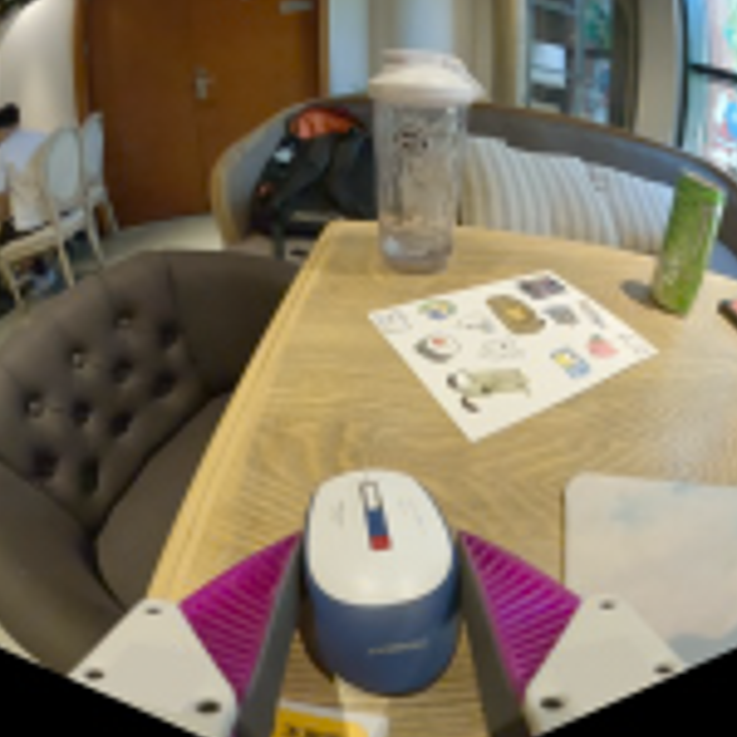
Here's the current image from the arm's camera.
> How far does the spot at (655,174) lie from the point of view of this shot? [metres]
About 1.135 metres.
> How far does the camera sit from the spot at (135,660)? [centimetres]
The spot at (135,660) sits about 6.6 centimetres away.
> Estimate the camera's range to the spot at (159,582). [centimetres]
Close to 18.5 centimetres.
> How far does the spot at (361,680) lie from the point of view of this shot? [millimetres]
Depth: 120 millimetres.
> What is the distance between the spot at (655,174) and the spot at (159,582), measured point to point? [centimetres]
That's roughly 166.9 centimetres.
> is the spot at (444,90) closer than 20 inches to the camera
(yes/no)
Yes.
